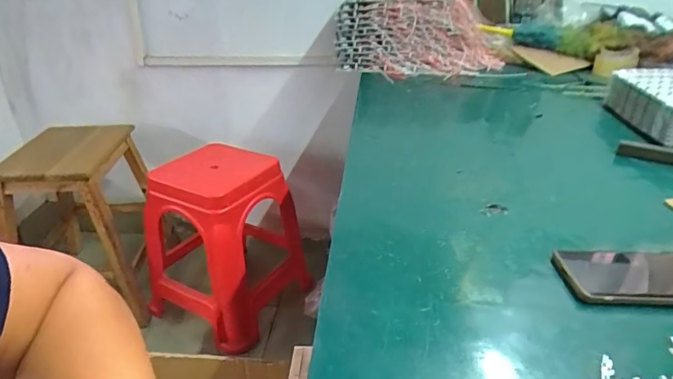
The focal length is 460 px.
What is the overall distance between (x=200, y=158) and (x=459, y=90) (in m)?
0.74

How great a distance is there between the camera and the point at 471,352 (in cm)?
36.2

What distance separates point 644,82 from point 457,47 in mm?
504

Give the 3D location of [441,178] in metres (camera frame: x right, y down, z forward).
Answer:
(0.149, -0.016, 0.648)

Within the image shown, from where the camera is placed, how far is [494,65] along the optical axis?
1.25 m

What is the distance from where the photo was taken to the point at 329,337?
36.9cm

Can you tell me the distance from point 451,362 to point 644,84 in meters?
0.77

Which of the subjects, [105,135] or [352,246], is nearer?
[352,246]

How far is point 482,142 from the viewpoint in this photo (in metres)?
0.78

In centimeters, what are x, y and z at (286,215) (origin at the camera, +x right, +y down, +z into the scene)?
(-15.1, 7.7, 137.1)

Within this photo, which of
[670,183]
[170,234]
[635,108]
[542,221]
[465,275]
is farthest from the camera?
[170,234]

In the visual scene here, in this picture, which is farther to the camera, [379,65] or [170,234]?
[170,234]

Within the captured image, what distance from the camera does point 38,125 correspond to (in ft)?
4.97

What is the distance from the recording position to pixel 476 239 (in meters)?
0.51

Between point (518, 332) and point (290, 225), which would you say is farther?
point (290, 225)

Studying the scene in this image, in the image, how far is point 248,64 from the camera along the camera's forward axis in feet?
4.89

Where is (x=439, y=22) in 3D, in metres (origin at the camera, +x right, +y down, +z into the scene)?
(0.265, -0.431, 1.176)

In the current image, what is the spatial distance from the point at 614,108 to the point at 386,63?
550 millimetres

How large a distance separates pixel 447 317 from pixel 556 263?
15.4cm

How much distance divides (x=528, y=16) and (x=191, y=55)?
41.11 inches

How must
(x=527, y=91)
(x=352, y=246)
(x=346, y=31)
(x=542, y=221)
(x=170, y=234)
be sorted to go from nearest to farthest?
(x=352, y=246), (x=542, y=221), (x=527, y=91), (x=346, y=31), (x=170, y=234)

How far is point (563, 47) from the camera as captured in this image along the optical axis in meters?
1.25

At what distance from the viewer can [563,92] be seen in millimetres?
1041
